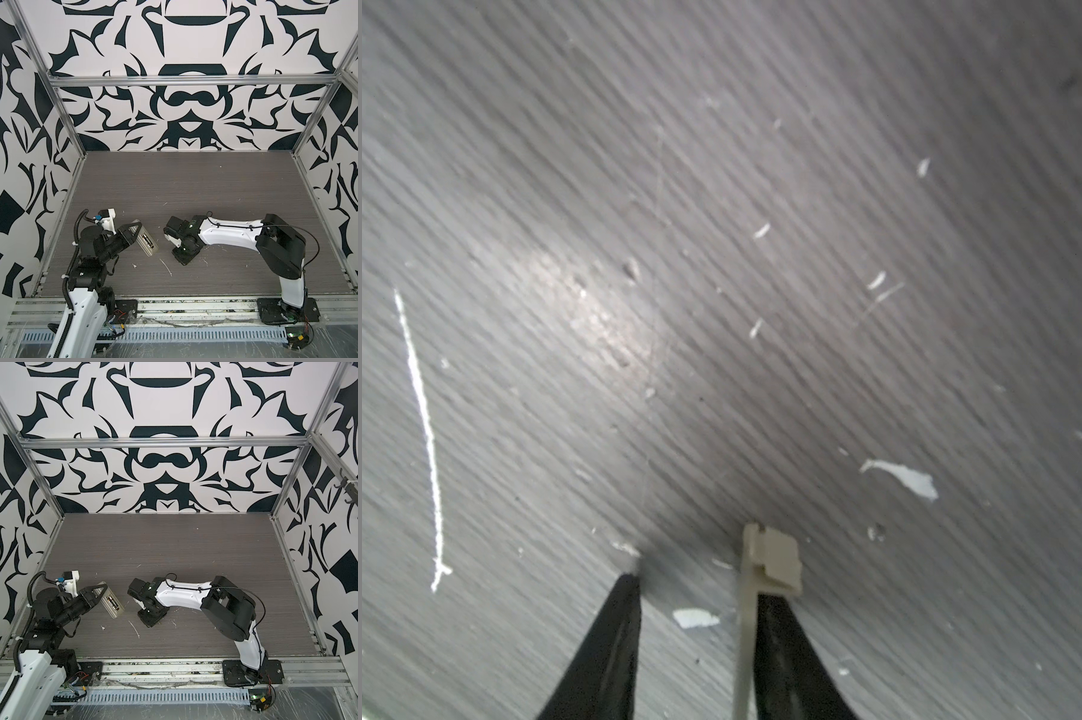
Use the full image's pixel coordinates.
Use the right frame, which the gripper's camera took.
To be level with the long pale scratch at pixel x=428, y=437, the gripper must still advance 1.6 centimetres.
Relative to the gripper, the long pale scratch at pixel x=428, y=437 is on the left.
